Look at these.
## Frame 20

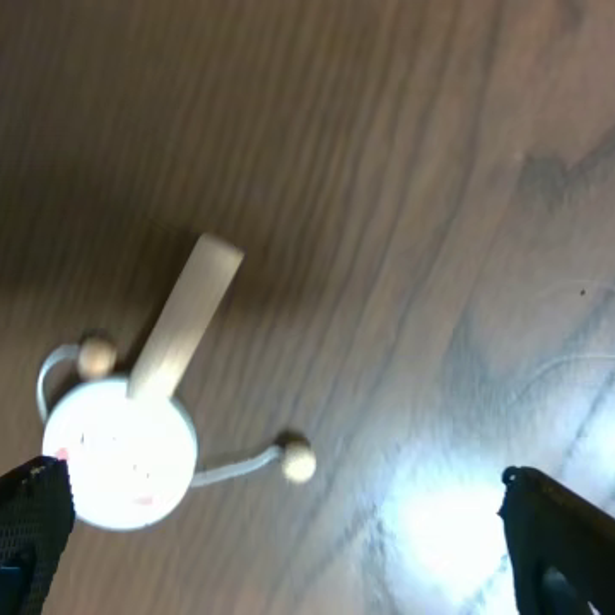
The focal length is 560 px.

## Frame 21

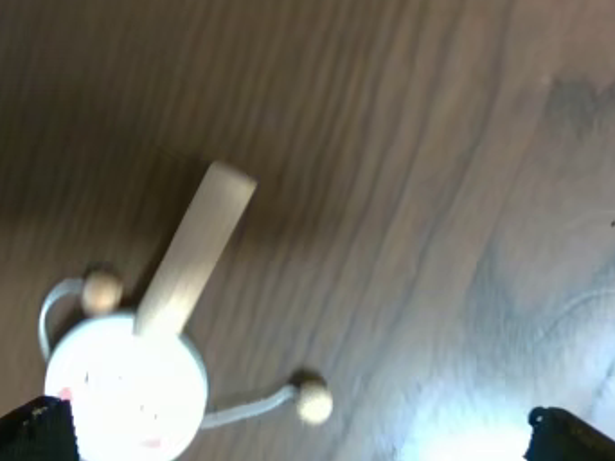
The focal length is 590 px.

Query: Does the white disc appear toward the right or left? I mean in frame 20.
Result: left
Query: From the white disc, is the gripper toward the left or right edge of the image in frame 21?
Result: right
